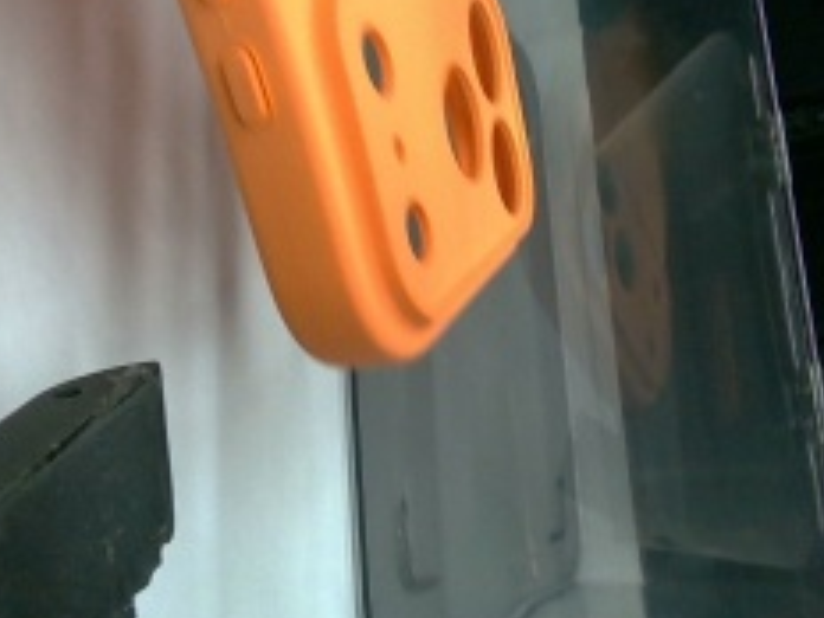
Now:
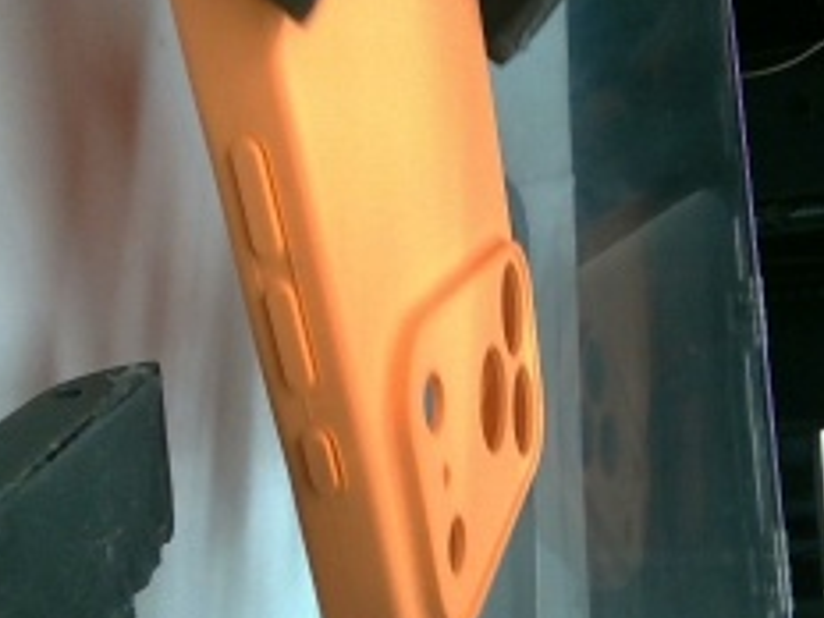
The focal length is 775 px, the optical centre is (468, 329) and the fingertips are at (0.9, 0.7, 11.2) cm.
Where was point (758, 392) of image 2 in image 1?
[784, 231]
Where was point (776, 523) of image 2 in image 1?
[811, 363]
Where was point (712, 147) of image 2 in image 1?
out of view
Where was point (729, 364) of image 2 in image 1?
[753, 198]
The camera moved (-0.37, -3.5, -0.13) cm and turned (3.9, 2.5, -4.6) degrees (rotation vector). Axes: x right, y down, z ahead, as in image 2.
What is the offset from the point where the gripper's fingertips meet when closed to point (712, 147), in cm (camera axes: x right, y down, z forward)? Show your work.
Same point in image 1: out of view, so can't triangulate
Depth: about 34.3 cm
Right of the camera = (x - centre x) * depth / focal length = (712 - 468) * 34.3 / 775 = 10.8 cm
Down from the camera = (y - centre y) * depth / focal length = (147 - 329) * 34.3 / 775 = -8.1 cm
From the fingertips = (right, down, depth) - fingertips = (10.8, -8.1, 34.3) - (0.9, 0.7, 11.2) = (9.9, -8.8, 23.1) cm
Would closing now pinch that exact spot? no
